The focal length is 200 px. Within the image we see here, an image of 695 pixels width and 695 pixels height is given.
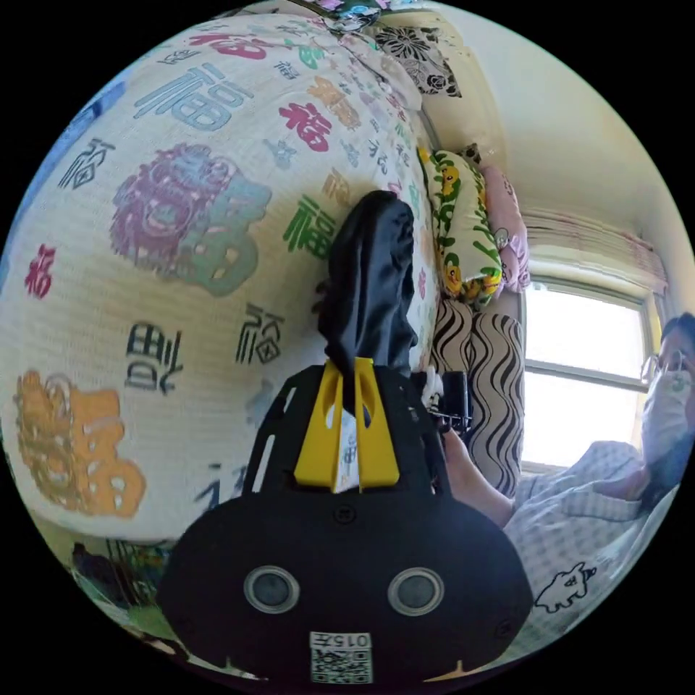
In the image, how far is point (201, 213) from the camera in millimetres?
118

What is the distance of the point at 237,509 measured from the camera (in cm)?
4.4

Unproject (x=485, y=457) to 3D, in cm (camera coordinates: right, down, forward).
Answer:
(59.7, 45.1, 71.1)

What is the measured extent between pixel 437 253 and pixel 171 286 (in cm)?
97.9

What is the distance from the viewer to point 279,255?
19.3 centimetres

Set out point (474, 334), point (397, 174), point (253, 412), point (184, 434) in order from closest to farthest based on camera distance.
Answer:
point (184, 434), point (253, 412), point (397, 174), point (474, 334)

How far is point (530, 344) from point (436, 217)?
40.45 inches

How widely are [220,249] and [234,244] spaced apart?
0.015m

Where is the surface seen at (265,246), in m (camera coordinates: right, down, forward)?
(-0.085, -0.109, 0.178)

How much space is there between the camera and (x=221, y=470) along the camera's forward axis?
0.161 metres

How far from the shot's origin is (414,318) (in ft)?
1.983

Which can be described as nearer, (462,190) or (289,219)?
(289,219)

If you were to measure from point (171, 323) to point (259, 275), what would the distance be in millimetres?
93

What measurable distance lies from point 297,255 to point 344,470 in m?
0.386

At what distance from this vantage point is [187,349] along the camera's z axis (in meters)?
0.132

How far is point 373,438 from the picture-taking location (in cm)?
7.5

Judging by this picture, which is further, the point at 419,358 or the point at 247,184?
the point at 419,358

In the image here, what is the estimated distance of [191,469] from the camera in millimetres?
135

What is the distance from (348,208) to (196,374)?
30.3 centimetres

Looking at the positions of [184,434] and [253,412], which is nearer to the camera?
[184,434]

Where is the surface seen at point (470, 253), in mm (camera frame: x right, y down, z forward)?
(490, -414, 683)

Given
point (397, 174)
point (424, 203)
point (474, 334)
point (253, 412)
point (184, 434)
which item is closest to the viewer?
point (184, 434)

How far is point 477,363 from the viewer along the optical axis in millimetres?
827
